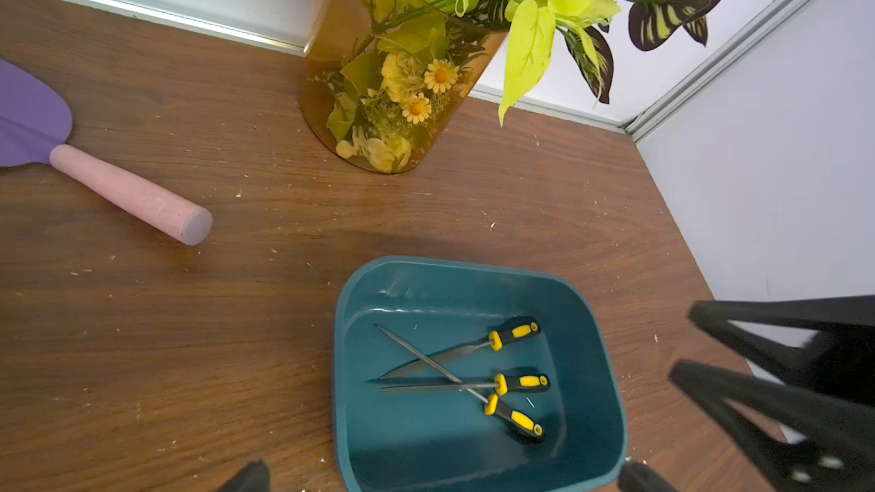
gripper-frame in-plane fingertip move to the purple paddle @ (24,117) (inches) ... 11.0 left / 2.6 up
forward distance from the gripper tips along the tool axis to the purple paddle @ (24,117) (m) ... 0.196
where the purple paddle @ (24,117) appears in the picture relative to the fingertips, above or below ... above
